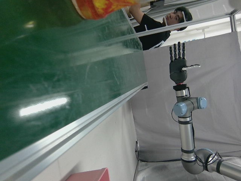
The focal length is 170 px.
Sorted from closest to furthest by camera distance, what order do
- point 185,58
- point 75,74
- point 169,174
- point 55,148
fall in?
point 55,148
point 75,74
point 169,174
point 185,58

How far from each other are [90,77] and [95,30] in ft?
0.255

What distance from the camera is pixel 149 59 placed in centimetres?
150.8

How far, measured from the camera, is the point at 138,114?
157.6cm

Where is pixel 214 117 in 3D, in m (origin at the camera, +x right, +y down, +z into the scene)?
(0.769, 0.226, 1.434)

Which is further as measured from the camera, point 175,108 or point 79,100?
point 175,108

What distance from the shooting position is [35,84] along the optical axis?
107 mm

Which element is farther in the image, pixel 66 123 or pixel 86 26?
pixel 86 26

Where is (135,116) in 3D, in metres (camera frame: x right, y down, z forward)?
(0.134, 0.243, 1.583)

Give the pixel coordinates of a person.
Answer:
(158, 22)

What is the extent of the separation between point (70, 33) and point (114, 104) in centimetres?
14.9

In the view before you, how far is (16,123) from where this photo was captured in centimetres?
9.0

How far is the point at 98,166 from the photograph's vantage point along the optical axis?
0.683 m

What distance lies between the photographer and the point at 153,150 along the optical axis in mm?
1564

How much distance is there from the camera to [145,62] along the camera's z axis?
151.7cm

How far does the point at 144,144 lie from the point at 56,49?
1.562 meters

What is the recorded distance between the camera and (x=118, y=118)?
108.0cm

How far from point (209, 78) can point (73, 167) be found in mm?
1289
